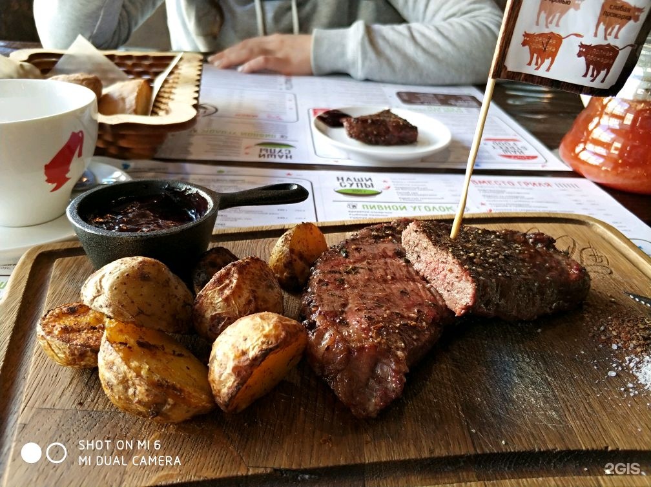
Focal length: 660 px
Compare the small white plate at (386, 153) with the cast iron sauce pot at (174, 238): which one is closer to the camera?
The cast iron sauce pot.
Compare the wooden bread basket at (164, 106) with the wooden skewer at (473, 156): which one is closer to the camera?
The wooden skewer.
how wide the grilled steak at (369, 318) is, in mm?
Roughly 81 mm.
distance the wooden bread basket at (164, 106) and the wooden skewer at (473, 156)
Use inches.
Roughly 11 in.
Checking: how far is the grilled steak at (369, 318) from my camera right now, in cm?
Roughly 36 cm.
